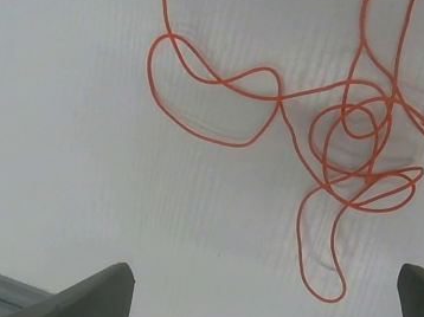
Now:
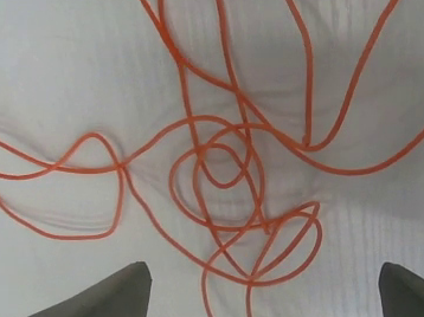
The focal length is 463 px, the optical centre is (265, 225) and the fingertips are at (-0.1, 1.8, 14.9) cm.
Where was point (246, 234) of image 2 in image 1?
[351, 179]
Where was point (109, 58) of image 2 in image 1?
[310, 22]
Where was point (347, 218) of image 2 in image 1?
out of view
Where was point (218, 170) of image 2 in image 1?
[353, 126]
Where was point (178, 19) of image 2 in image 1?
[372, 15]
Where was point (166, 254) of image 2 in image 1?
[282, 175]
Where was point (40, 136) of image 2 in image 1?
[221, 56]
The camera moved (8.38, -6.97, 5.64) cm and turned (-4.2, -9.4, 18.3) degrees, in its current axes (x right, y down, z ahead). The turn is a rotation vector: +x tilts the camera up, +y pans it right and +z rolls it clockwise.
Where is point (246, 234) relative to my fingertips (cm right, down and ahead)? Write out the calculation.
Match in image 1: (351, 179)
Lens distortion: small
Without the rotation = (351, 179) rotated by (4.2, 9.4, -18.3) degrees = (407, 104)
Shift in x = 407 - 246 = 161 px
Pixels from centre = 407 - 265 = 142 px
Depth = (focal length * move right - pixels from centre * move ahead) / shift = (463 * 8.38 - 142 * 5.64) / 161 = (3879.94 - 800.88) / 161 = 3079.06 / 161 = 19.1 cm
Right of the camera = (x - centre x) * depth / focal length = (246 - 265) * 19.1 / 463 = -0.8 cm
Down from the camera = (y - centre y) * depth / focal length = (234 - 225) * 19.1 / 463 = 0.4 cm
From the fingertips = (right, down, depth) - fingertips = (-0.8, 0.4, 19.1) - (-0.1, 1.8, 14.9) = (-0.7, -1.4, 4.2) cm
Between the fingers? no
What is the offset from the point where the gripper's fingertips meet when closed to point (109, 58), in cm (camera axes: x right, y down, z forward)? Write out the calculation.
Match in image 1: (310, 22)
Lens distortion: small
Without the rotation = (310, 22) rotated by (4.2, 9.4, -18.3) degrees = (314, -40)
Shift in x = 314 - 109 = 205 px
Pixels from centre = 314 - 265 = 49 px
Depth = (focal length * move right - pixels from centre * move ahead) / shift = (463 * 8.38 - 49 * 5.64) / 205 = (3879.94 - 276.36) / 205 = 3603.58 / 205 = 17.6 cm
Right of the camera = (x - centre x) * depth / focal length = (109 - 265) * 17.6 / 463 = -5.9 cm
Down from the camera = (y - centre y) * depth / focal length = (58 - 225) * 17.6 / 463 = -6.3 cm
From the fingertips = (right, down, depth) - fingertips = (-5.9, -6.3, 17.6) - (-0.1, 1.8, 14.9) = (-5.8, -8.1, 2.7) cm
Between the fingers? no
